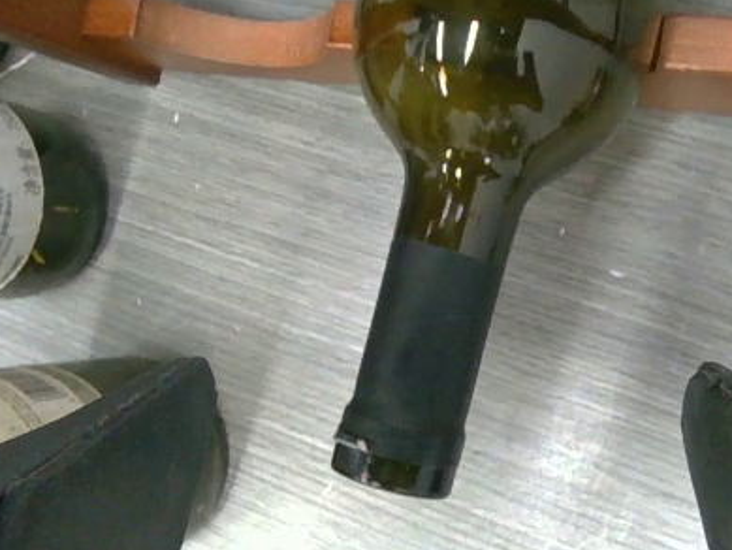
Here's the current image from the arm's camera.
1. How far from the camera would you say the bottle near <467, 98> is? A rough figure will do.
Roughly 18 centimeters
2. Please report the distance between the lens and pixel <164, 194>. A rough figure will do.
Roughly 32 centimeters
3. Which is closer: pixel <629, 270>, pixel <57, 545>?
Pixel <57, 545>
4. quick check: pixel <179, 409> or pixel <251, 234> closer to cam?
Pixel <179, 409>
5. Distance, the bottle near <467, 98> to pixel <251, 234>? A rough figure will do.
Roughly 13 centimeters
